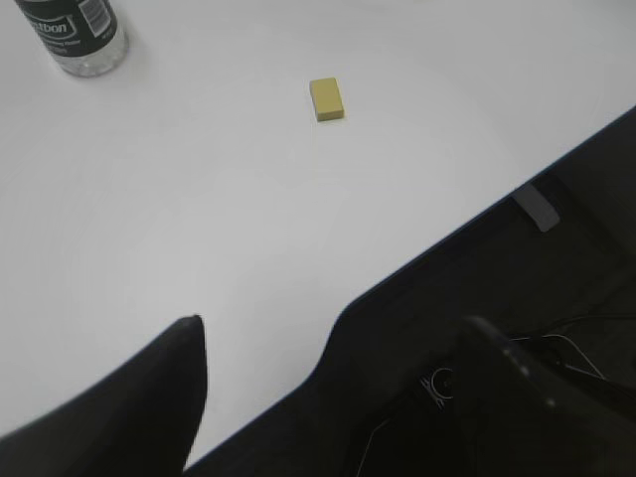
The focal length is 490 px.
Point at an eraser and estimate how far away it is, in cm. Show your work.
Location: (328, 100)
Edges: (322, 79), (331, 121)
Apparent size = √((331 - 322)² + (121 - 79)²) = 43 px
Physical size ≈ 3.4 cm
Distance = focal length × physical size / apparent size = 490 × 3.4 / 43 = 38.7 cm
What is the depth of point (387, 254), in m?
0.338
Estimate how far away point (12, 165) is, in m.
0.361
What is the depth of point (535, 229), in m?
1.076
